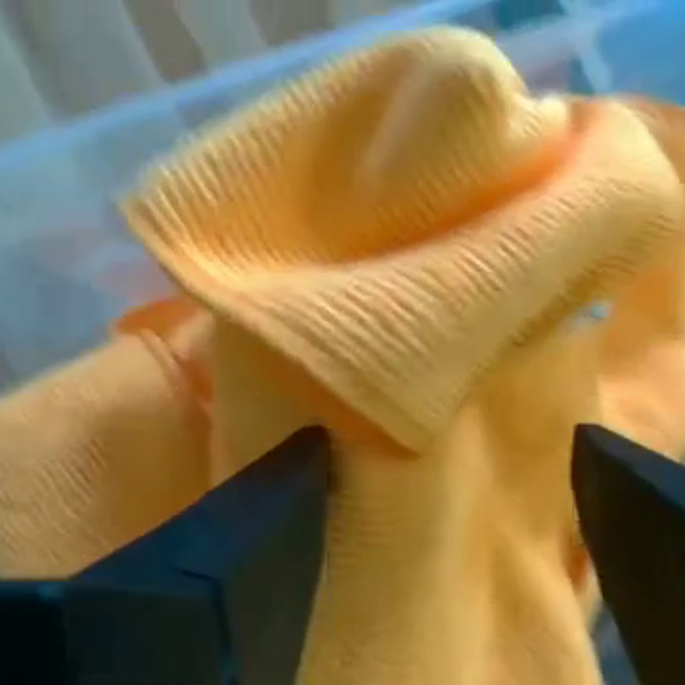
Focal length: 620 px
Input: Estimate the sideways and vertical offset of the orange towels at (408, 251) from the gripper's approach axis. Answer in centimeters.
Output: 0.9 centimeters left / 3.3 centimeters up
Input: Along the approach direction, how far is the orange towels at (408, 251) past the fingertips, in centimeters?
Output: 1.3 centimeters
